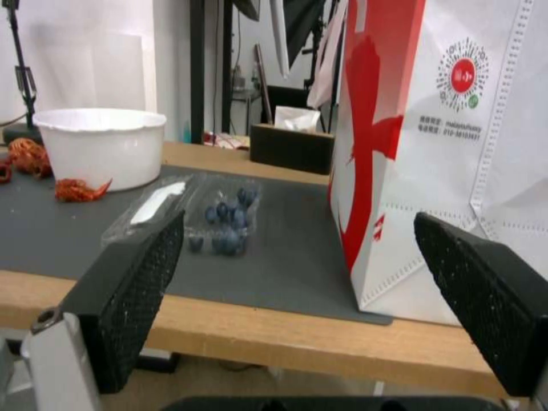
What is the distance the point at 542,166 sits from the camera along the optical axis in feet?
0.75

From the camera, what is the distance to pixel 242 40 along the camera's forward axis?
247.3 cm

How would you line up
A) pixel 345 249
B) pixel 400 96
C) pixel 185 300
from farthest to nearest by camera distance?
pixel 345 249 → pixel 185 300 → pixel 400 96

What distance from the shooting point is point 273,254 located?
375mm

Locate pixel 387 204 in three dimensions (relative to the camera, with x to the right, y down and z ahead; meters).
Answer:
(0.103, -0.003, 0.247)

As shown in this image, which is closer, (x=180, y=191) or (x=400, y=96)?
(x=400, y=96)

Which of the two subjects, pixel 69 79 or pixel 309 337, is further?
pixel 69 79

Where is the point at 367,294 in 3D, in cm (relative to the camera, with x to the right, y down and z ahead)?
(9.3, 6.3, 27.0)

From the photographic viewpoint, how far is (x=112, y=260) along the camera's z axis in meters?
0.08

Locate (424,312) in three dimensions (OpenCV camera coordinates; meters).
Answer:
(0.149, 0.076, 0.269)

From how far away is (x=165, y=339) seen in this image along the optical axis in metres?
0.25

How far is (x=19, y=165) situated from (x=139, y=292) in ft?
2.15

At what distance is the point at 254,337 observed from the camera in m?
0.24

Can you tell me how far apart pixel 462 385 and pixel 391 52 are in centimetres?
22.2

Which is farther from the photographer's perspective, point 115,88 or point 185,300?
point 115,88

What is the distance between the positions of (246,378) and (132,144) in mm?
939

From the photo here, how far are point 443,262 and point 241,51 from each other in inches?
104.53

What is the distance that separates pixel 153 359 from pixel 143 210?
96.7 cm

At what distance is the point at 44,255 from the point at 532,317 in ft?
1.40

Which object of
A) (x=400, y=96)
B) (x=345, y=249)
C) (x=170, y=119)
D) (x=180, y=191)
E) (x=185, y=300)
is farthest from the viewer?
(x=170, y=119)

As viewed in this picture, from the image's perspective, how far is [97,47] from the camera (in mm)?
783

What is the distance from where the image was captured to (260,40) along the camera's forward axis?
97.69 inches

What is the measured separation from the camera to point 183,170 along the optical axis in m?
0.65
